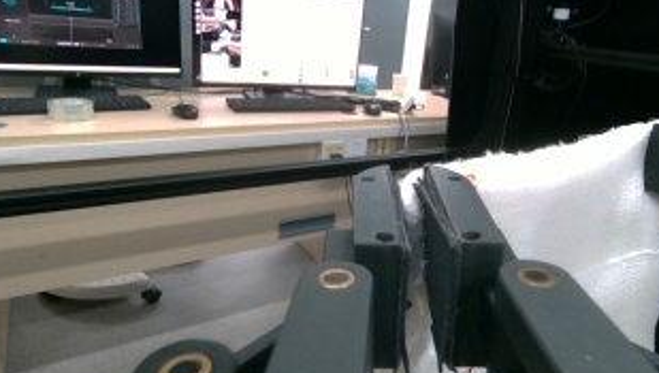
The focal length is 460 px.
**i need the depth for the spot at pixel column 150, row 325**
1.62 m

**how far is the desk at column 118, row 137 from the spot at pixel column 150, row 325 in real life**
0.75 m

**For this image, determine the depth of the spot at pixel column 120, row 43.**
1.46 m

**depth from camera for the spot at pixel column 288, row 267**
2.02 m

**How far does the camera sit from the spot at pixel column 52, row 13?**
1.36 m

